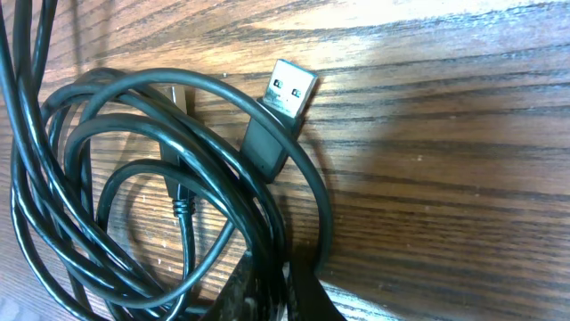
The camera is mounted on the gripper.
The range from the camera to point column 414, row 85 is 7.5 centimeters.
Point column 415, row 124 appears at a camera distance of 7.6 centimeters.
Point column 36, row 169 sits 11.5 centimeters from the camera.
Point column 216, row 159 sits 9.0 centimeters from the camera.
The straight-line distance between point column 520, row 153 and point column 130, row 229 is 15.4 centimeters.
